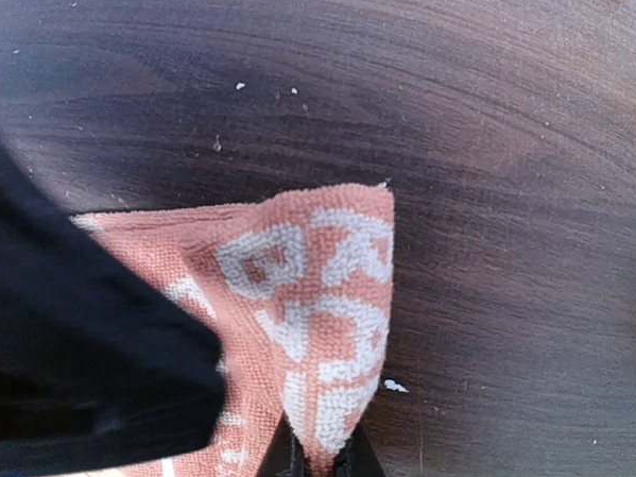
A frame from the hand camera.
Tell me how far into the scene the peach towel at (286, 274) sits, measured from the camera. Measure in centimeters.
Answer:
~7.4 cm.
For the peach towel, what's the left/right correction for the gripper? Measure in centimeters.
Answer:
Left by 0.7 cm.
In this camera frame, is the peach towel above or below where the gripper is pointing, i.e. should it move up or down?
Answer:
Up.
